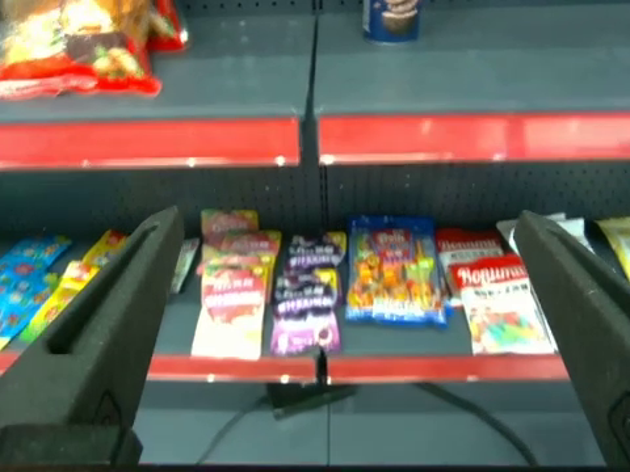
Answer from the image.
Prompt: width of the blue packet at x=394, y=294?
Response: 14.8 centimetres

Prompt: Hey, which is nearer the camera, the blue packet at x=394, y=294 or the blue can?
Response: Looks like the blue can.

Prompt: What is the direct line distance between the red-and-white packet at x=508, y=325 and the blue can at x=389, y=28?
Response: Estimated: 46.6 centimetres.

